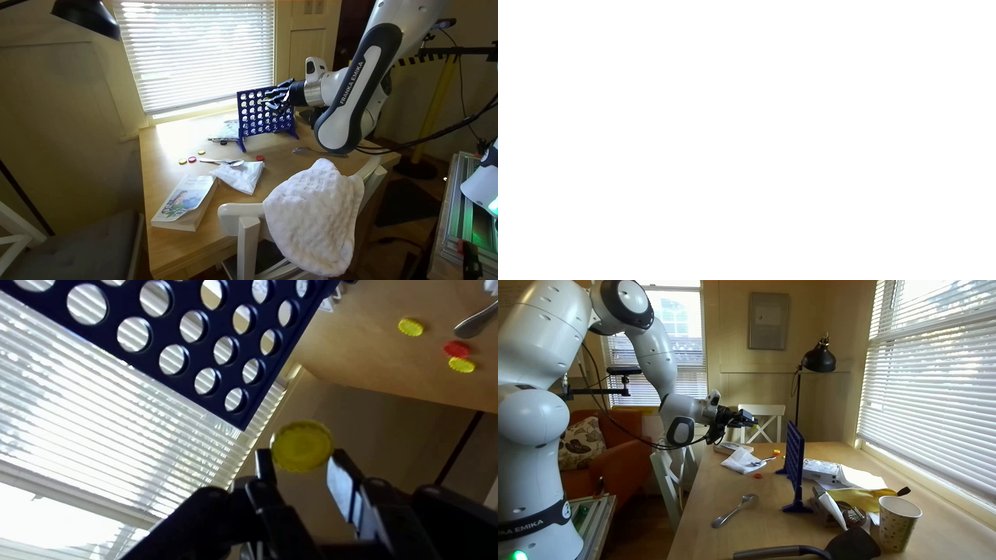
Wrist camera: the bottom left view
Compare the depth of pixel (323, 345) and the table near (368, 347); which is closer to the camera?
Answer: The table near (368, 347)
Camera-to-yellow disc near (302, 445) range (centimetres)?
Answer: 15.4 centimeters
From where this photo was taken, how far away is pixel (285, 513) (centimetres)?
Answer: 9.9 centimeters
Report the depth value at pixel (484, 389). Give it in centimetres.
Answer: 50.7 centimeters
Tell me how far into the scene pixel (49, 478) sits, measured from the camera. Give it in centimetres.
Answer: 79.2 centimeters
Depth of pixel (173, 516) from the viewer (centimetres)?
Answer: 10.3 centimeters
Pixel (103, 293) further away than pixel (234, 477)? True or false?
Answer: False
